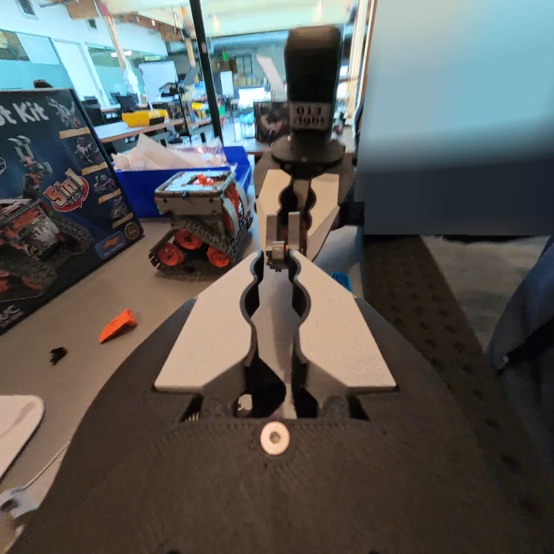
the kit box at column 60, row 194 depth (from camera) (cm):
31.6
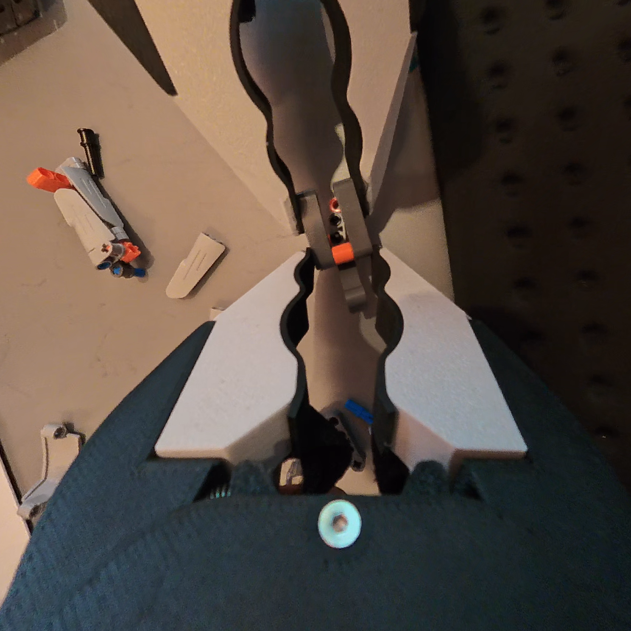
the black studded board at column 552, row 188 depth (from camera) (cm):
12.5
